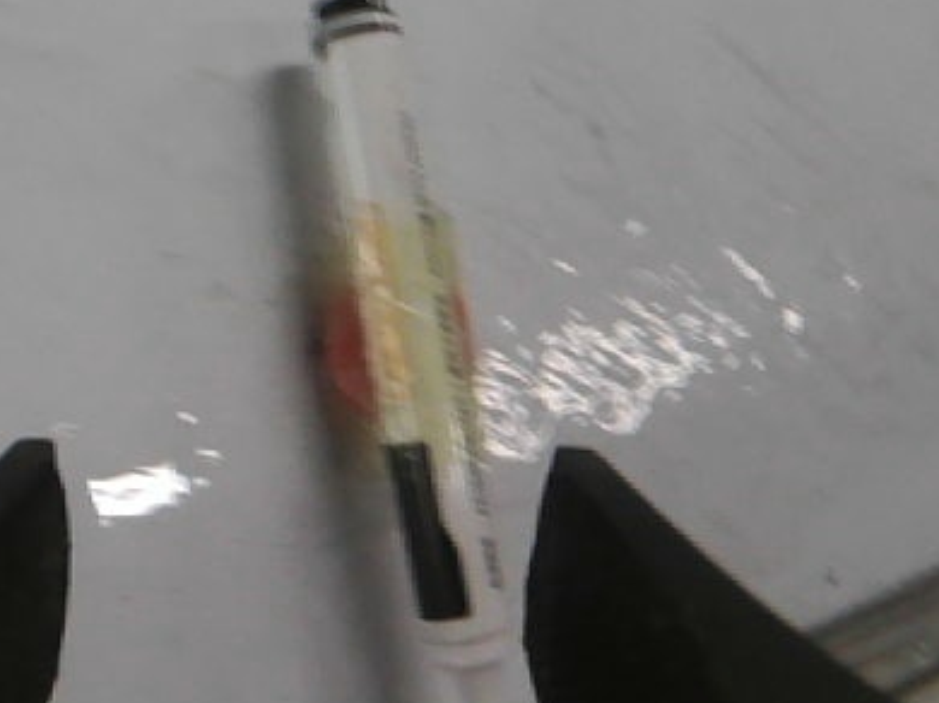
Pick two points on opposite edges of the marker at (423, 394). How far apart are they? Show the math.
Physical size ~ 1.6 cm
Endpoints: (375, 403), (470, 386)
Size in pixels = sqrt((470 - 375)**2 + (403 - 386)**2) = 97 px
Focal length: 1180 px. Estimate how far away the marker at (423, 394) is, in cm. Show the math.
Depth = focal length * physical size / size in pixels = 1180 * 1.6 / 97 = 19.5 cm
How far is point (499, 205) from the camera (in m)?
0.24
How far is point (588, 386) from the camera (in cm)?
23.9
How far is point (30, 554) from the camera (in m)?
0.09
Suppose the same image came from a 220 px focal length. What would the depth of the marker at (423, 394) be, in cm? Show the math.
Depth = focal length * physical size / size in pixels = 220 * 1.6 / 97 = 3.6 cm
